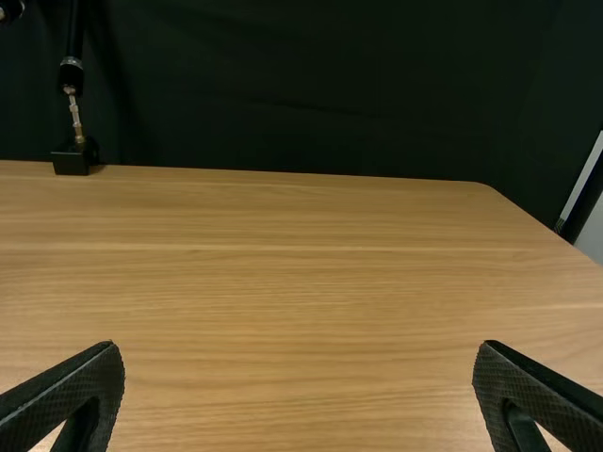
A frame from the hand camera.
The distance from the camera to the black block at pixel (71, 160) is 20.8 inches.
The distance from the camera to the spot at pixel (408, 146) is 28.0 inches.
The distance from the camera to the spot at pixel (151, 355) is 11.0 inches.
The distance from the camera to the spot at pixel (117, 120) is 25.7 inches.
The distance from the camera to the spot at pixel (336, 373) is 11.2 inches.
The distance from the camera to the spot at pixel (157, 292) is 13.5 inches.
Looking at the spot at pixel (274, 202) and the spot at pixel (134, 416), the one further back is the spot at pixel (274, 202).
